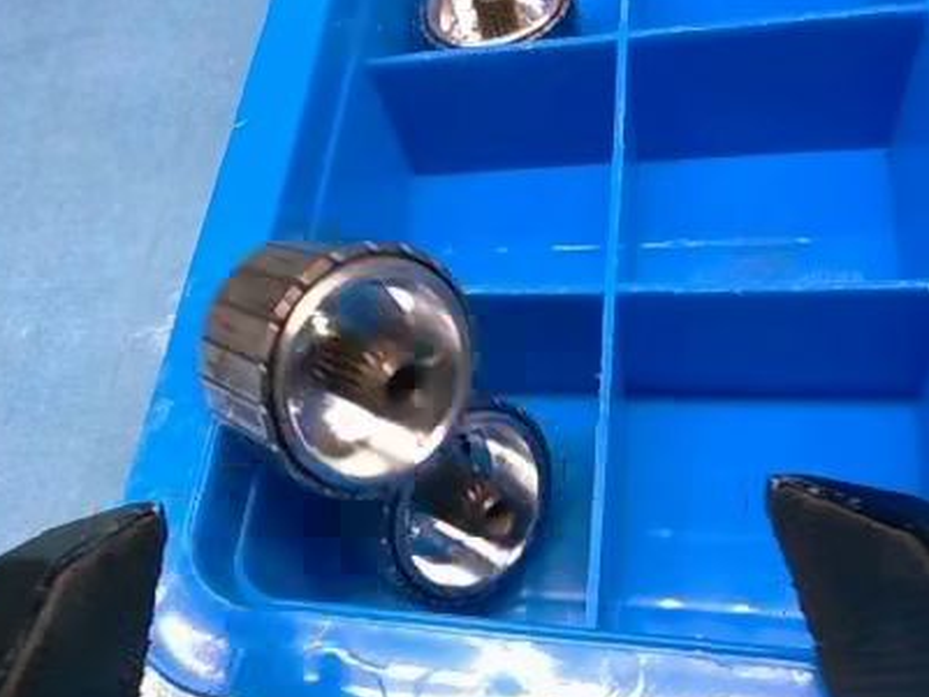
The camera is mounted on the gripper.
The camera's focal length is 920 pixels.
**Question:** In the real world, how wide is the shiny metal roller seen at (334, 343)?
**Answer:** 35 mm

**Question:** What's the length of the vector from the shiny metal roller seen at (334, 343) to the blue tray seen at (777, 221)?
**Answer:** 106 mm

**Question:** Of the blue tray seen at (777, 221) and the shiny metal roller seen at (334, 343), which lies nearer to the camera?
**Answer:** The shiny metal roller

